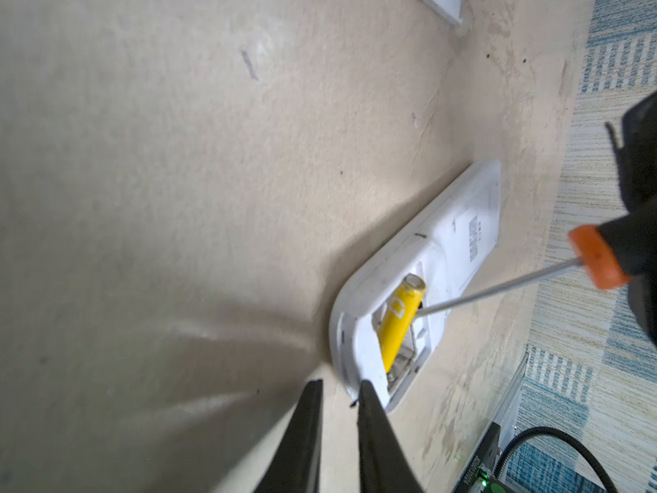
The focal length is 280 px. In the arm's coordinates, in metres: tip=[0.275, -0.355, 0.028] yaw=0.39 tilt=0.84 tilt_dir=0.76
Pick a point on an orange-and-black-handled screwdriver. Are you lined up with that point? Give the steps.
Orange-and-black-handled screwdriver: at (596, 261)
Going straight down, the gripper lands at: (313, 380)
Gap right in the image ≈ 0.048 m
Gap up in the image ≈ 0.046 m
Image right, in the arm's axes = (cos(yaw), sin(yaw)) = (cos(0.39), sin(0.39)) = (0.925, 0.380)
Image up, in the arm's axes = (-sin(yaw), cos(yaw)) = (-0.380, 0.925)
Move = gap right · image right + gap up · image up = 0.048 · (0.925, 0.380) + 0.046 · (-0.380, 0.925) = (0.027, 0.061) m
Goal = tip + move = (0.275, -0.355) + (0.027, 0.061) = (0.302, -0.294) m
Distance to move = √(0.027² + 0.061²) = 0.067 m
Lined up (within 0.02 m)? 0.067 ≥ 0.02, so no
